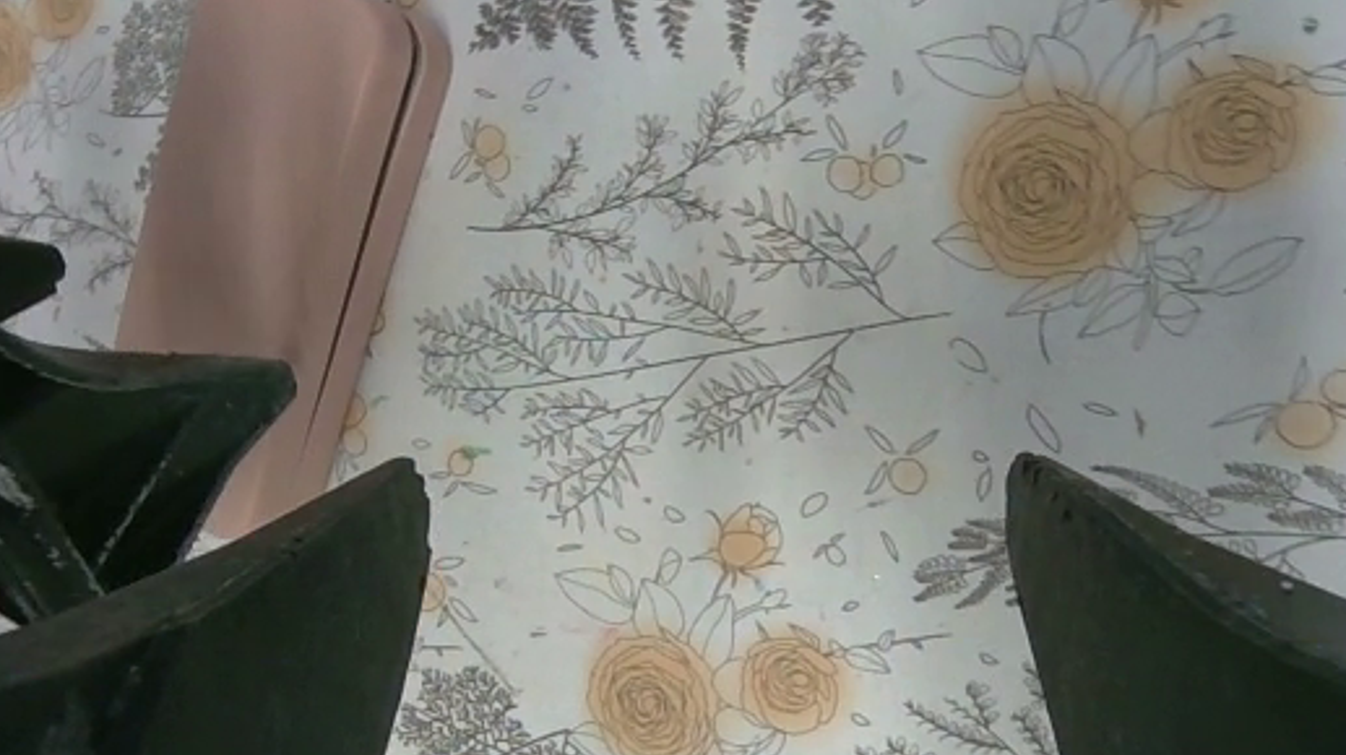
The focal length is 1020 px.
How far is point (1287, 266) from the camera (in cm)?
22.3
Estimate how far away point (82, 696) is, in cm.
7.0
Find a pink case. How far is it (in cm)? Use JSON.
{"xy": [311, 87], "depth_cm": 28.0}
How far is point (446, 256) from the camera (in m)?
0.300
